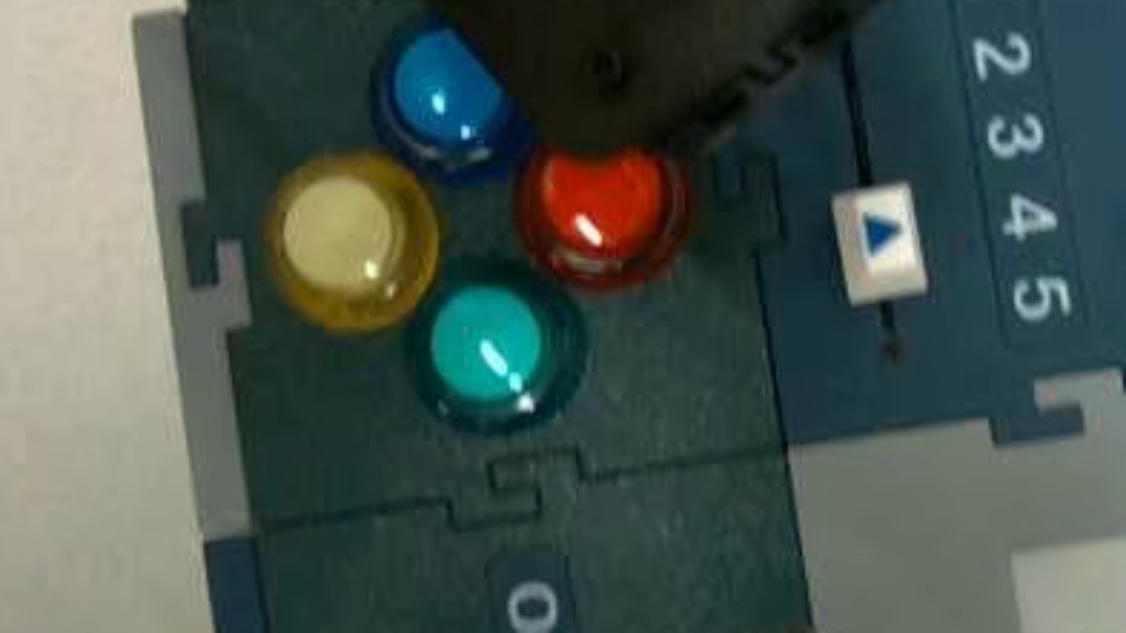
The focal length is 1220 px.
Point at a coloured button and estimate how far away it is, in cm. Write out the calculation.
Pixel: (485, 267)
Edge pixels: (453, 426), (542, 279)
Size in the image = sqrt((542 - 453)^2 + (426 - 279)^2) = 172 px
Physical size: about 3.1 cm
Distance = focal length * physical size / size in the image = 1220 * 3.1 / 172 = 22.0 cm
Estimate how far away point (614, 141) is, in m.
0.136
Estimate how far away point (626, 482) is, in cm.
22.2
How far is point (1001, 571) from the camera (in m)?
0.220
